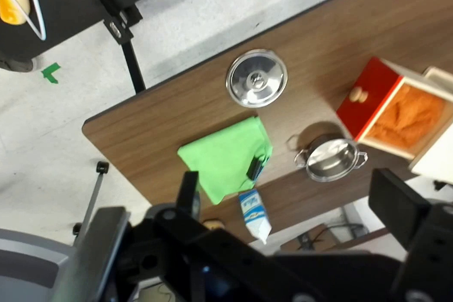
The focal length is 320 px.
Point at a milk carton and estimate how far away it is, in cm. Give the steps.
Location: (257, 221)
Edges: (246, 192), (264, 243)
Size in the image = √((264 - 246)² + (243 - 192)²) = 54 px
Actual size ≈ 10.9 cm
Distance = focal length × actual size / size in the image = 320 × 10.9 / 54 = 64.6 cm
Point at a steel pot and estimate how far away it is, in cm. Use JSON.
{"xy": [333, 156], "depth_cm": 60.1}
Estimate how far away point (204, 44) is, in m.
1.070
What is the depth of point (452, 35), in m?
0.486
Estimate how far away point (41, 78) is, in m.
1.126
